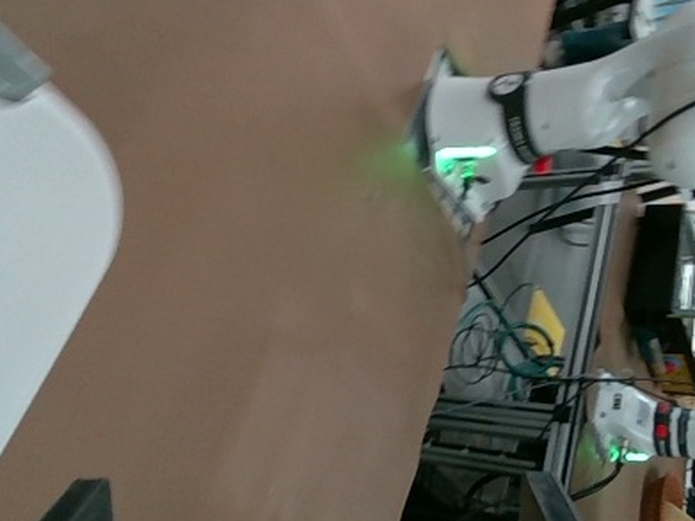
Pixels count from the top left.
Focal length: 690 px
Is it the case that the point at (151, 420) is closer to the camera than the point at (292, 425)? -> yes
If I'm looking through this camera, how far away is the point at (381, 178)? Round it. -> 34 inches
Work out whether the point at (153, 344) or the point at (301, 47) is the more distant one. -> the point at (301, 47)
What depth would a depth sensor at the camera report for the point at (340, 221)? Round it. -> 32 inches
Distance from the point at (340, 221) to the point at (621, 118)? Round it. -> 15 inches
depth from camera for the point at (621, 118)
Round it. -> 33 inches
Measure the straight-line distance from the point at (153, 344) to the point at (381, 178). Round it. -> 15 inches
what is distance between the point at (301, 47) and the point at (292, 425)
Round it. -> 16 inches
